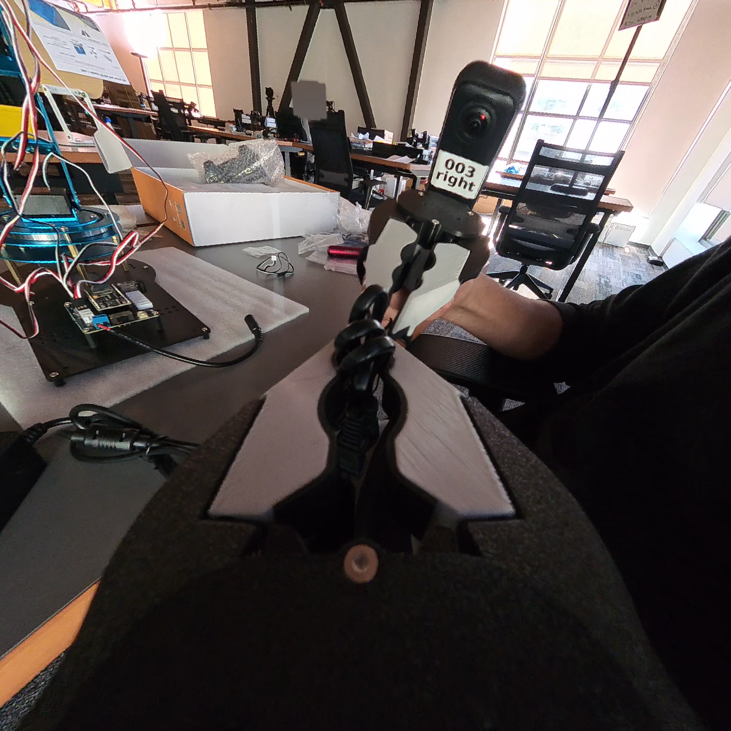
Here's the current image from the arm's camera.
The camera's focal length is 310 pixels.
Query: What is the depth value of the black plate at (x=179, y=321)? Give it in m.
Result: About 0.332 m.
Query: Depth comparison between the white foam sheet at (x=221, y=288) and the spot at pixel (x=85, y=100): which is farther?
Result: The spot at pixel (x=85, y=100).
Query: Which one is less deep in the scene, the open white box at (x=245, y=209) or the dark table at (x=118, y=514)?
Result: The dark table.
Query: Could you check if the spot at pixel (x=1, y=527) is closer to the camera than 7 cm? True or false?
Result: False.
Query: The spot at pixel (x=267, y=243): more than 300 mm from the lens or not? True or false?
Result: True.
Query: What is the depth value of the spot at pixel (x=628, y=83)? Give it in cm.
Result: About 428.7 cm.
